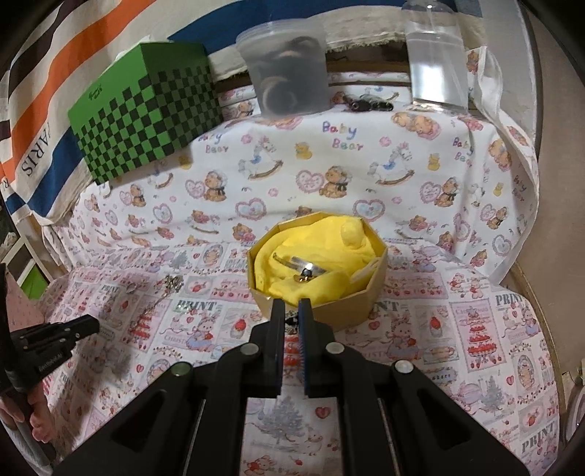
> Is the spot at pixel (415, 154) at a shallower depth than the spot at pixel (443, 250)?
Yes.
> In this picture, how far from the camera is the spot at pixel (313, 145)? Measure in millimetres.
193 mm.
> What depth would a depth sensor at the camera report for the spot at pixel (353, 167)? Measure in millimetres.
199 mm.
> Estimate how far from the lens the spot at pixel (300, 247) is. Measure in millimetres.
227 mm.
> Work out how far the spot at pixel (123, 203) is from the camera's viewpoint. Measure in millimetres.
267 mm.
> Let me check the distance from the spot at pixel (415, 154) to the spot at pixel (313, 145). Measure in millimetres.
98 mm.
